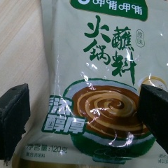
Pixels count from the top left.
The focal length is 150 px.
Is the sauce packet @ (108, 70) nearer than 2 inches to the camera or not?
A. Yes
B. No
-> B
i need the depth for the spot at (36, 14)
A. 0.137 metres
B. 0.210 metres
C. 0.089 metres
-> A
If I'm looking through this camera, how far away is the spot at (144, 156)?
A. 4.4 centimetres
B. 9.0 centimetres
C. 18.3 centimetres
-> B
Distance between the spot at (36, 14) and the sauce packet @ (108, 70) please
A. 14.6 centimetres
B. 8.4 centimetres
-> B
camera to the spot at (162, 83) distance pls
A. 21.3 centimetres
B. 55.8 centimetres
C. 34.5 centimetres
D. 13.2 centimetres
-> D
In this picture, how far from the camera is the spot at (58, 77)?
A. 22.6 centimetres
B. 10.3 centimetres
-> B
